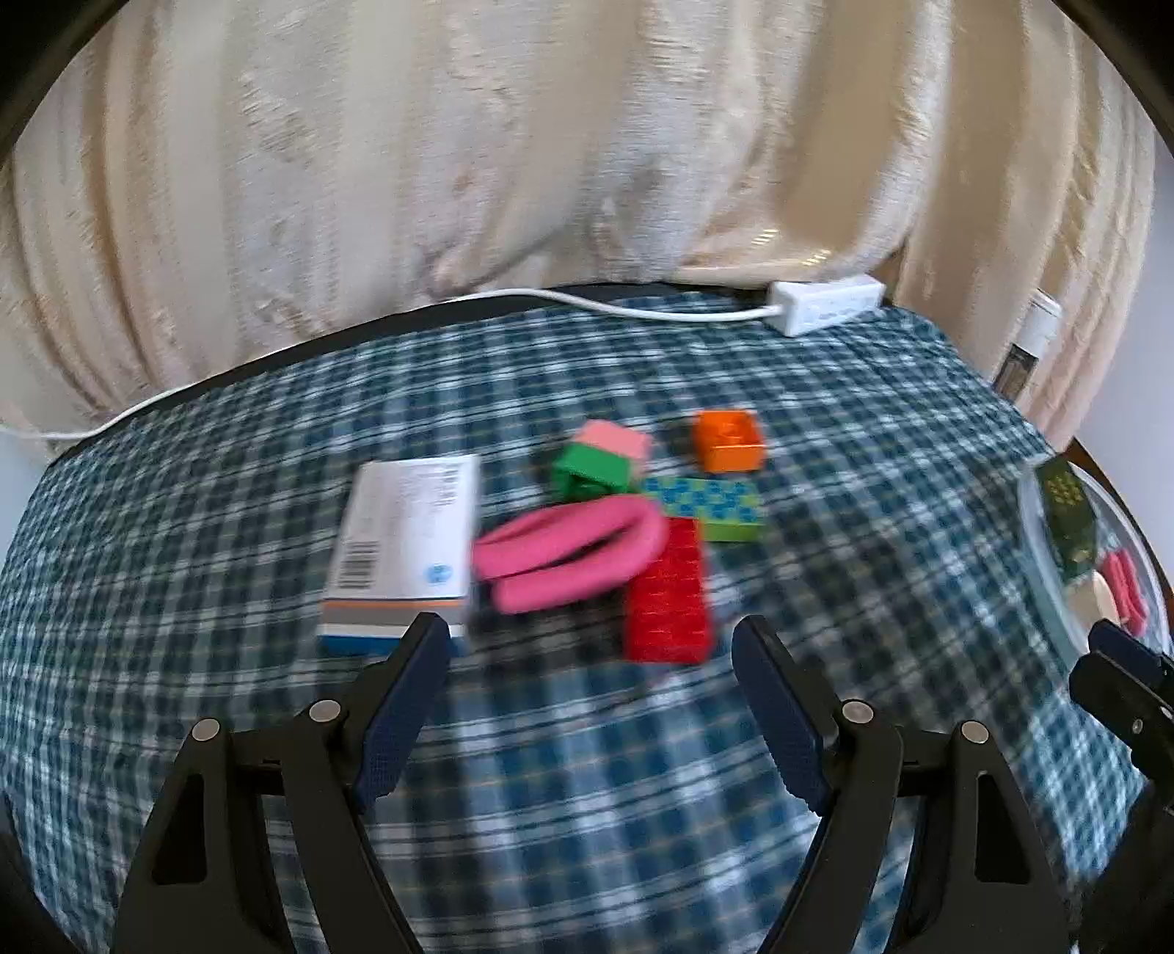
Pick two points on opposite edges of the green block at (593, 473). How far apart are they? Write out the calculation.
Physical size ≈ 3.5 cm
Endpoints: (553, 471), (630, 476)
Size in the image = √((630 - 553)² + (476 - 471)²) = 77 px
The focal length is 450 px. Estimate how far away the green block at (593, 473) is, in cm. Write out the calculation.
Depth = focal length · physical size / size in the image = 450 · 3.5 / 77 = 20.5 cm
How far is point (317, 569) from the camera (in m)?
0.200
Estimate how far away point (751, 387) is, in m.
0.305
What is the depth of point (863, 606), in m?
0.186
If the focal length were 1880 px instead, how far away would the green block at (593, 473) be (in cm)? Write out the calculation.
Depth = focal length · physical size / size in the image = 1880 · 3.5 / 77 = 85.5 cm
